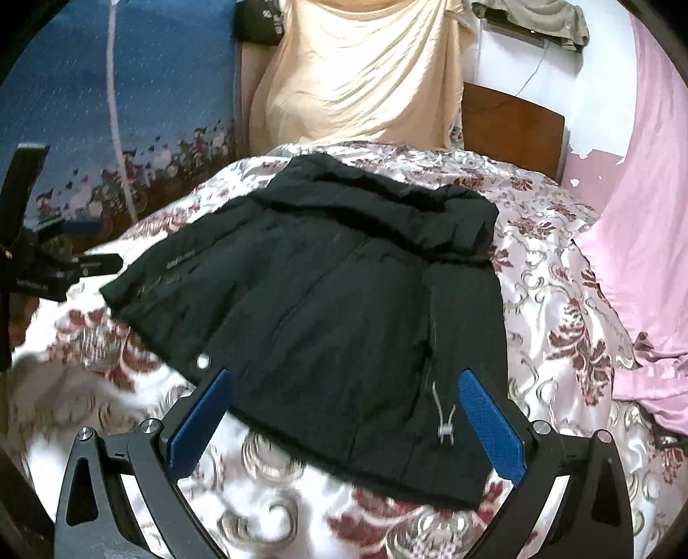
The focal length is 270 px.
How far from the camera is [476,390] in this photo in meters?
0.090

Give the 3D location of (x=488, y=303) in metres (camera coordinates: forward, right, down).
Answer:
(0.319, 0.190, 0.030)

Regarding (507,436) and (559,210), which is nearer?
(507,436)

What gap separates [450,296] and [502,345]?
0.100 m

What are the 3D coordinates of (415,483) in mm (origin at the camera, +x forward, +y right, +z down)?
(149, 53, 147)

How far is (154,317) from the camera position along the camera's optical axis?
9.79 inches

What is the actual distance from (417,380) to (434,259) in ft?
0.835

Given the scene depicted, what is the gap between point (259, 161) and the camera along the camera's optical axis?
2.385 ft

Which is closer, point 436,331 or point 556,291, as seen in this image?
point 436,331

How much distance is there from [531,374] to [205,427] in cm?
33.3

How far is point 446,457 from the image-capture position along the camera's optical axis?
0.161 meters

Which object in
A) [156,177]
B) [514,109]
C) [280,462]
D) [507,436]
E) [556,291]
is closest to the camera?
[507,436]

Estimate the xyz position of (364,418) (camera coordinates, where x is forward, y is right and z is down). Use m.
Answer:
(0.185, 0.016, 0.106)

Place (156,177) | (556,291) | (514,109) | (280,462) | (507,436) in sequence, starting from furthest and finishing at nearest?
1. (514,109)
2. (156,177)
3. (556,291)
4. (280,462)
5. (507,436)

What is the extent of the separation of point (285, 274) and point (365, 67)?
1.489 metres

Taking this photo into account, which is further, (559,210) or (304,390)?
(559,210)

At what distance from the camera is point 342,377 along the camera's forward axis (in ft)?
0.701

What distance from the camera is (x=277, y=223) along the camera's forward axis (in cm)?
46.8

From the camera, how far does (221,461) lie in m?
0.161

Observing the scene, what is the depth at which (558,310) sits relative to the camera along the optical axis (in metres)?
0.332

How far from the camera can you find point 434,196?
0.495 meters

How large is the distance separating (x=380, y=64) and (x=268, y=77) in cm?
65.2

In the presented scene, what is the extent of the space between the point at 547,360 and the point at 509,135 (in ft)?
5.463
